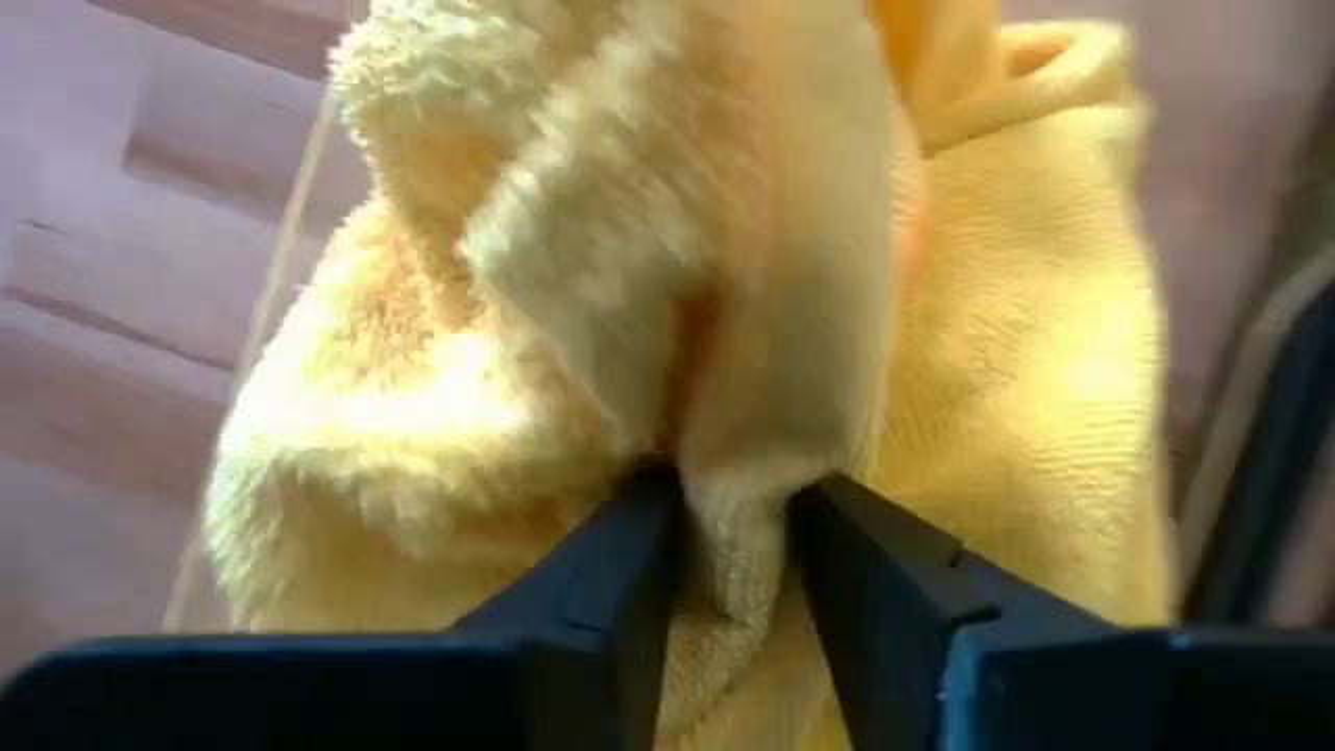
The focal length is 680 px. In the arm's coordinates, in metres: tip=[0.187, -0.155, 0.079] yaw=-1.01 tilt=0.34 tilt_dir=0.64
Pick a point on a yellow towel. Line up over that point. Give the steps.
Yellow towel: pixel (731, 447)
Where the gripper would land: (746, 493)
Error right in the image ~ -0.003 m
Error up in the image ~ 0.009 m
Image right, in the arm's axes = (cos(yaw), sin(yaw)) = (cos(-1.01), sin(-1.01)) = (0.532, -0.847)
Image up, in the arm's axes = (-sin(yaw), cos(yaw)) = (0.847, 0.532)
Move = error right * image right + error up * image up = -0.003 * (0.532, -0.847) + 0.009 * (0.847, 0.532) = (0.006, 0.007) m
New position = tip + move = (0.187, -0.155) + (0.006, 0.007) = (0.193, -0.148) m
Length of the move = sqrt(0.006**2 + 0.007**2) = 0.009 m
Lined up to begin with (within 0.02 m)? 0.009 < 0.02, so yes
